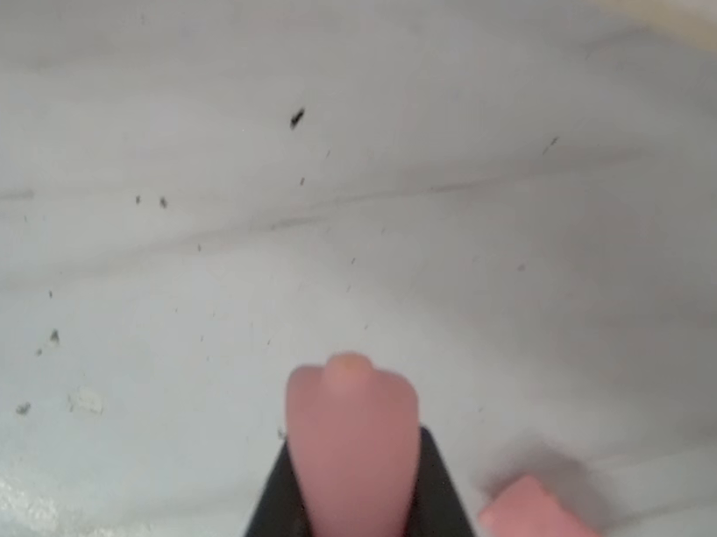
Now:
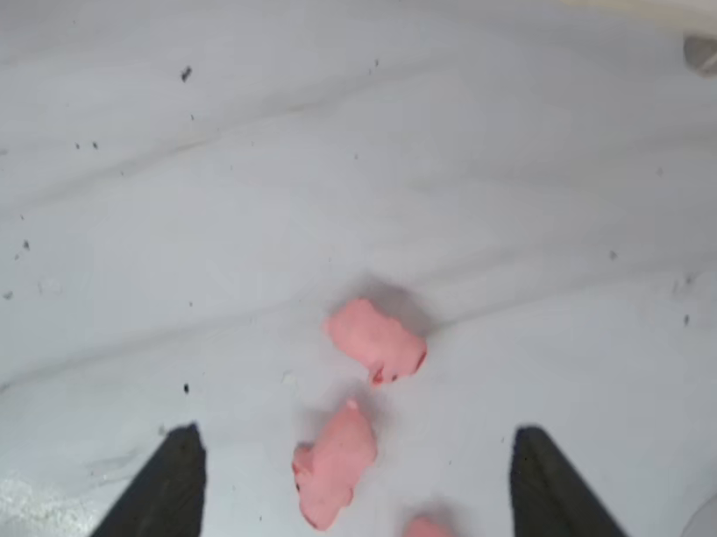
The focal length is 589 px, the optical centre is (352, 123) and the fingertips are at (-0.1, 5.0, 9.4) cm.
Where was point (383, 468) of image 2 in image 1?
out of view
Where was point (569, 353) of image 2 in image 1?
out of view
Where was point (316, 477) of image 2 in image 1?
out of view
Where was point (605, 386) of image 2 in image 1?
out of view
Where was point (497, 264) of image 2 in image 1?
[695, 443]
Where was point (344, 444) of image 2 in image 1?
out of view
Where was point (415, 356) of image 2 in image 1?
out of view
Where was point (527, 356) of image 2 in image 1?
out of view
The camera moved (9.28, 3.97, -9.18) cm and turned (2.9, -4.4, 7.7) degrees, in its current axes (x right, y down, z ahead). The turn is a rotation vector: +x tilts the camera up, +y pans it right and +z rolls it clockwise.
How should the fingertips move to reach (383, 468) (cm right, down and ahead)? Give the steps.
Same point in image 1: out of view, so can't triangulate
Depth ≈ 28.3 cm
Right of the camera ≈ 1.5 cm
Down from the camera ≈ 15.6 cm
Offset = (right, down, depth) - fingertips = (1.5, 15.6, 28.3) - (-0.1, 5.0, 9.4) = (1.6, 10.6, 18.9) cm
Between the fingers? no
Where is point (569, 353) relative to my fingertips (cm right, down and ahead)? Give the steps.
Same point in image 1: out of view, so can't triangulate
Depth ≈ 29.2 cm
Right of the camera ≈ 10.8 cm
Down from the camera ≈ 10.7 cm
Offset = (right, down, depth) - fingertips = (10.8, 10.7, 29.2) - (-0.1, 5.0, 9.4) = (10.9, 5.7, 19.8) cm
Between the fingers? no
